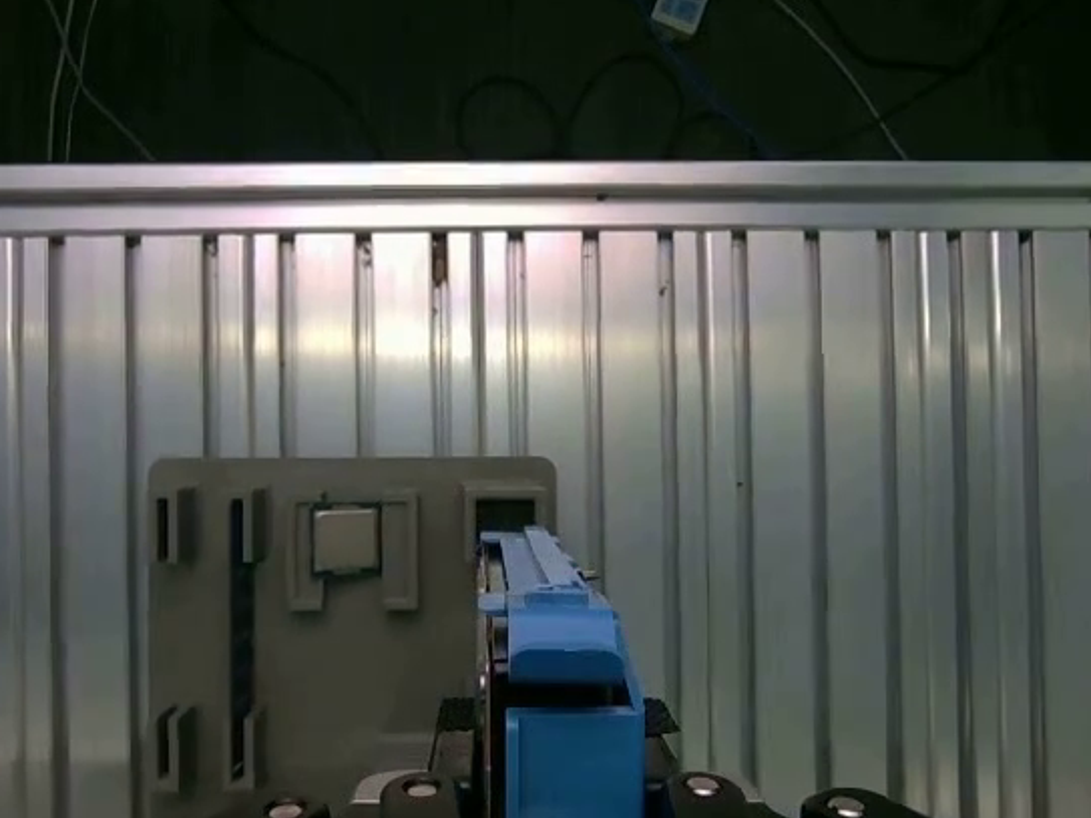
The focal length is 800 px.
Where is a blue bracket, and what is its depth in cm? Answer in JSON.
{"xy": [573, 754], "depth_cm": 12.0}
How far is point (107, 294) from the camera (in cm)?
41.4
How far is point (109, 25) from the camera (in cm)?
124.9
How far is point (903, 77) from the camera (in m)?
1.296
